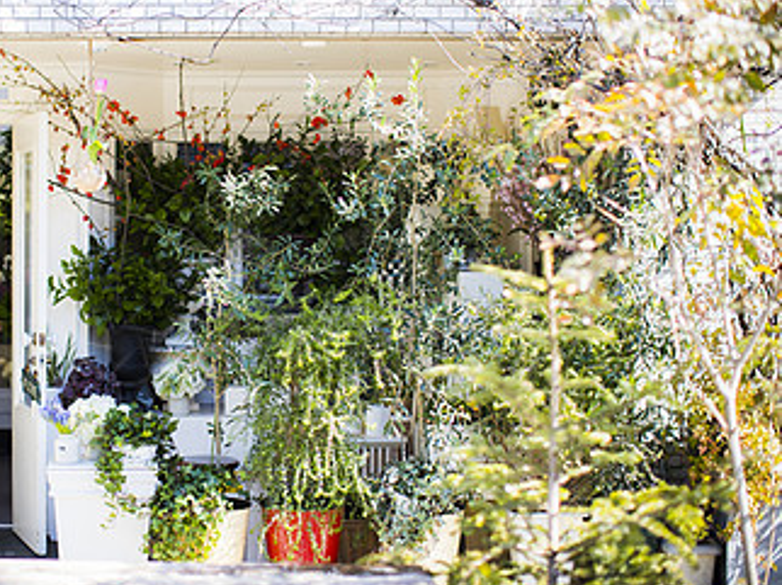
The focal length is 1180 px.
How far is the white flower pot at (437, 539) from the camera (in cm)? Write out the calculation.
Opposite edges: (446, 514), (435, 572)
Actual size: about 25.4 cm
Size in pixels = sqrt((446 - 435)^2 + (572 - 514)^2) = 59 px
Distance from the camera = focal length * actual size / size in pixels = 1180 * 25.4 / 59 = 508.0 cm
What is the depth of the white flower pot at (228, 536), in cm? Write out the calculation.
Opposite edges: (233, 509), (225, 564)
Actual size: about 24.6 cm
Size in pixels = sqrt((233 - 225)^2 + (564 - 509)^2) = 56 px
Distance from the camera = focal length * actual size / size in pixels = 1180 * 24.6 / 56 = 518.4 cm
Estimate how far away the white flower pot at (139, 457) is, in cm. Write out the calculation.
Opposite edges: (123, 457), (155, 457)
Actual size: about 14.5 cm
Size in pixels = 155 - 123 = 32 px
Distance from the camera = focal length * actual size / size in pixels = 1180 * 14.5 / 32 = 534.7 cm
